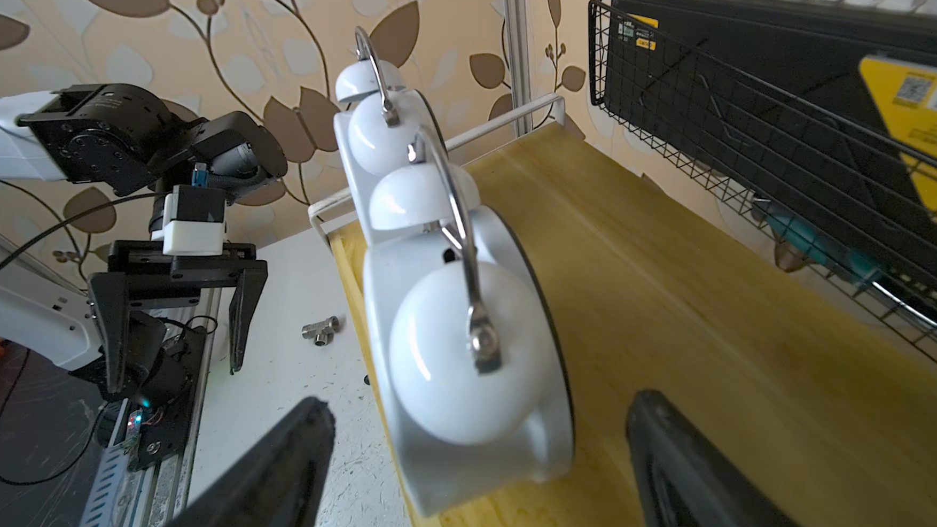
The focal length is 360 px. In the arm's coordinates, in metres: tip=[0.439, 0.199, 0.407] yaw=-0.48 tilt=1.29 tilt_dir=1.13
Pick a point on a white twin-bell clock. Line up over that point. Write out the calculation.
White twin-bell clock: pixel (463, 343)
Spot straight below the gripper: (476, 418)
Gap right in the picture ~ 0.001 m
Gap up in the picture ~ 0.006 m
Picture right, in the arm's axes = (cos(yaw), sin(yaw)) = (cos(-0.48), sin(-0.48)) = (0.887, -0.462)
Picture up, in the arm's axes = (-sin(yaw), cos(yaw)) = (0.462, 0.887)
Move = gap right * picture right + gap up * picture up = 0.001 * (0.887, -0.462) + 0.006 * (0.462, 0.887) = (0.004, 0.005) m
Target = tip + move = (0.439, 0.199) + (0.004, 0.005) = (0.443, 0.204) m
Distance to move = sqrt(0.004**2 + 0.005**2) = 0.006 m
Lined up before the move (within 0.02 m)? 0.006 < 0.02, so yes
